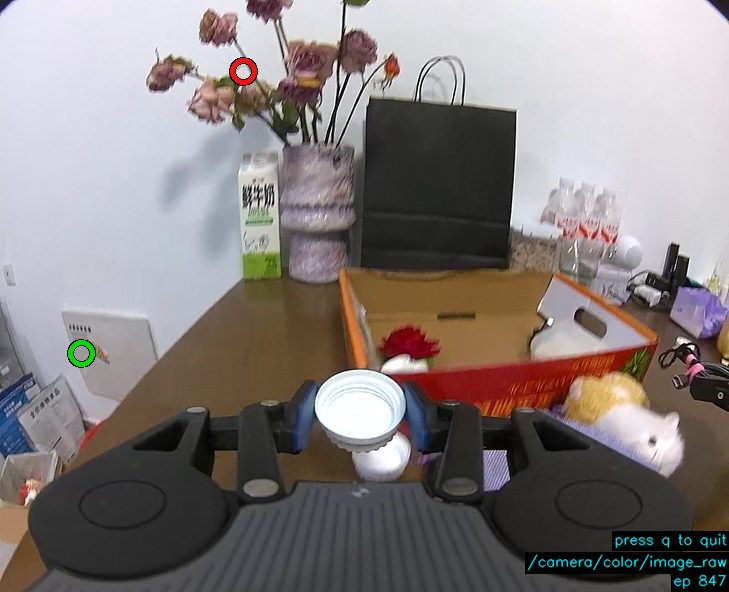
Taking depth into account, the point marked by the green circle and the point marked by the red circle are 100.7cm apart.
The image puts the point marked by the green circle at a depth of 85.6cm.
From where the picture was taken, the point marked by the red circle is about 54.5cm away.
